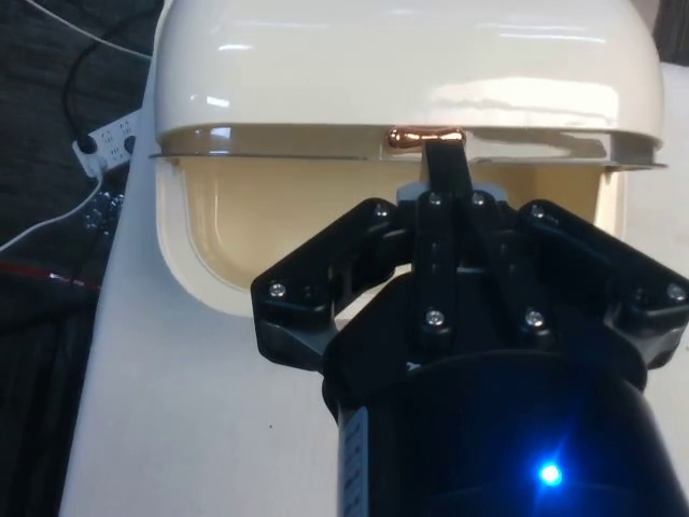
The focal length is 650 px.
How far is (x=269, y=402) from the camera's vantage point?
2.070ft

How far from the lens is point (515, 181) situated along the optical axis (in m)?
0.597

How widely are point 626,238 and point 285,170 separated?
333mm

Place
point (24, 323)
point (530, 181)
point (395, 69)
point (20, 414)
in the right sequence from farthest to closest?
point (20, 414), point (24, 323), point (530, 181), point (395, 69)

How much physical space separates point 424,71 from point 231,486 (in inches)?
17.57

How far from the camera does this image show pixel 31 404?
130.6 cm

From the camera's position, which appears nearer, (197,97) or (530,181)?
(197,97)

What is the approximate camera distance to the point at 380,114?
13.92 inches

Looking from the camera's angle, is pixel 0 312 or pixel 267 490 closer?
pixel 267 490

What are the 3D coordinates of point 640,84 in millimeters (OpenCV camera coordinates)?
(164, -103, 369)

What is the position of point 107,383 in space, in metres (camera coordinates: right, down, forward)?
(-0.226, 0.108, 0.624)

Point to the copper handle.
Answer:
[425,136]

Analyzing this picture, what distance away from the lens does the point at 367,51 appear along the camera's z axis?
35.6cm

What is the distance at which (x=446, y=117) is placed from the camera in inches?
13.98

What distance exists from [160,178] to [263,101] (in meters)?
0.152

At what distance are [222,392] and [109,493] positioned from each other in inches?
5.63

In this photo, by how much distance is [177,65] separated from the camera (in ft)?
1.204

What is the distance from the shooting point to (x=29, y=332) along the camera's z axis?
1.302 meters
